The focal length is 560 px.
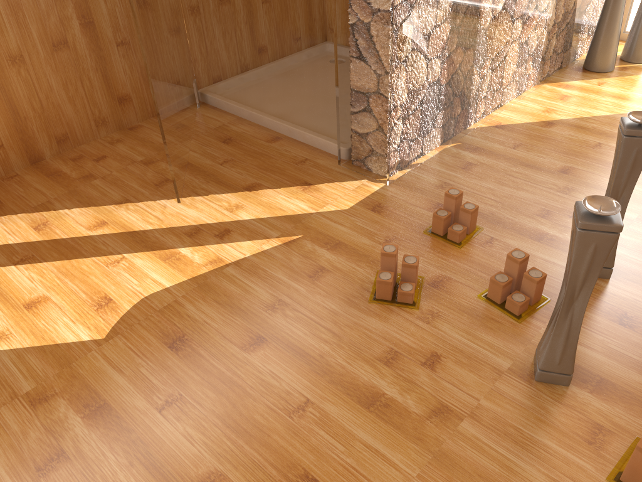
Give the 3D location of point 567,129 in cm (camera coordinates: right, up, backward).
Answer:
(104, 47, -234)

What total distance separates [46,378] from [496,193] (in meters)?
1.52

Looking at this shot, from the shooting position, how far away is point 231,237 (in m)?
1.84

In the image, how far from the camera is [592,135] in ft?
7.50

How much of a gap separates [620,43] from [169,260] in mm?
2849

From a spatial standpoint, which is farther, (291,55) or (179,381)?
(291,55)

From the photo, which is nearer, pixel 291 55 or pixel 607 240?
pixel 607 240

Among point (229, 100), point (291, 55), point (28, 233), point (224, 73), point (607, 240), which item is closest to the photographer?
point (607, 240)

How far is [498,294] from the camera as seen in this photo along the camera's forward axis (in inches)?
59.4

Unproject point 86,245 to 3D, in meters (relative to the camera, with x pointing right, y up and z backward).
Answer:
(-0.78, -0.01, -1.84)

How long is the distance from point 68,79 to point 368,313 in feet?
5.41

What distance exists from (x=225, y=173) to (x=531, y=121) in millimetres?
1337

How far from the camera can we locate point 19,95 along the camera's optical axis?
2.18 metres

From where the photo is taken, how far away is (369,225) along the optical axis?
1.85 m

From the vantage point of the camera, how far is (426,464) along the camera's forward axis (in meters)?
1.16

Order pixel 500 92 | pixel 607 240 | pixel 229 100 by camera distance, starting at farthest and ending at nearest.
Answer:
pixel 229 100, pixel 500 92, pixel 607 240

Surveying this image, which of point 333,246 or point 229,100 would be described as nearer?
point 333,246

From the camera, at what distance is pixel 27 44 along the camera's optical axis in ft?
7.00

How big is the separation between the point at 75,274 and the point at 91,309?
19cm

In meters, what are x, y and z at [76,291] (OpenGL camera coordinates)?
(-0.73, -0.15, -1.66)

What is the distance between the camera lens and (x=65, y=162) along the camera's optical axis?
233 centimetres

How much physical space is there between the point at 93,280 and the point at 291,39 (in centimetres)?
195

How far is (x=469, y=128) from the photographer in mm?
2347
